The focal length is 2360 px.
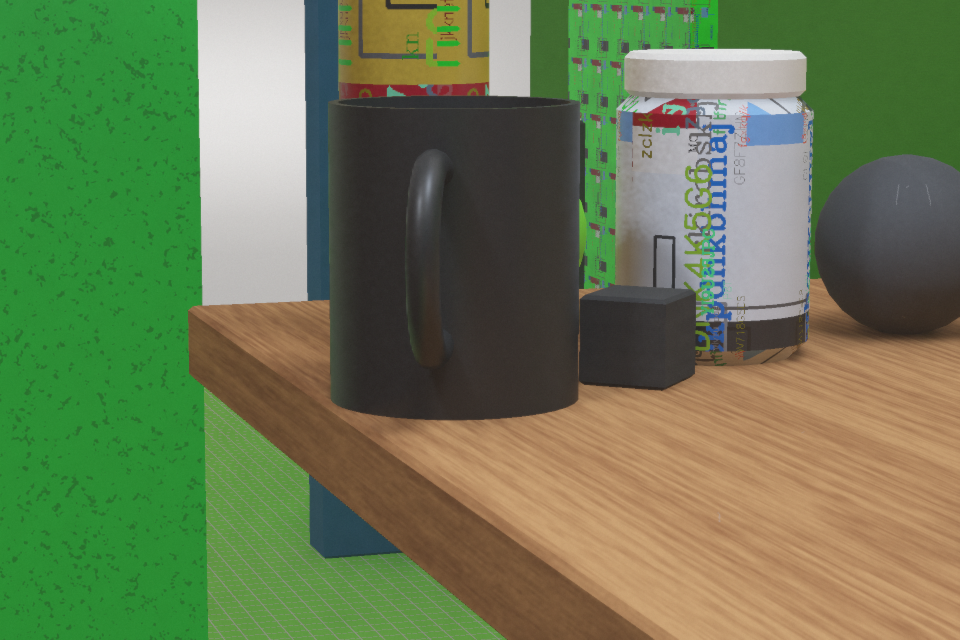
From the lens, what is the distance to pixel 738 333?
80.1cm

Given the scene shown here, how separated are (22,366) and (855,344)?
1543 millimetres

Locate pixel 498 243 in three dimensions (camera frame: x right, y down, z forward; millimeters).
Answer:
(6, -23, 705)

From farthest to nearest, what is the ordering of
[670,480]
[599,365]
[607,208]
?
[607,208]
[599,365]
[670,480]

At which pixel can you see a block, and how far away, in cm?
(637, 337), 76.0 cm

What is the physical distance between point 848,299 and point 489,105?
17.2cm

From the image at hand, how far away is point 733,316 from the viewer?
2.625 ft

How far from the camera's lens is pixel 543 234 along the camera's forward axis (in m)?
0.713

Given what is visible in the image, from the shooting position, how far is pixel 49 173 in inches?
89.27

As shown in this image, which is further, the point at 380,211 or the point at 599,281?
the point at 599,281

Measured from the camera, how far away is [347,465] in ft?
2.361

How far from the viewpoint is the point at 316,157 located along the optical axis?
3.227 m

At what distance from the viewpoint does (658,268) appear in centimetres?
80.5

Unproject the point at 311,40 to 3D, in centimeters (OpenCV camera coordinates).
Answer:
(-23.0, -38.2, 322.4)

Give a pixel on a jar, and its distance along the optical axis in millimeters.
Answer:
(719,194), 794 millimeters

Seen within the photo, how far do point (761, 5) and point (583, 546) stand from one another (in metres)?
4.487

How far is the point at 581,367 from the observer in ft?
2.525

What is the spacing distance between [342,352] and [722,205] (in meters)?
0.149

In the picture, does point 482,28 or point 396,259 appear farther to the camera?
point 482,28
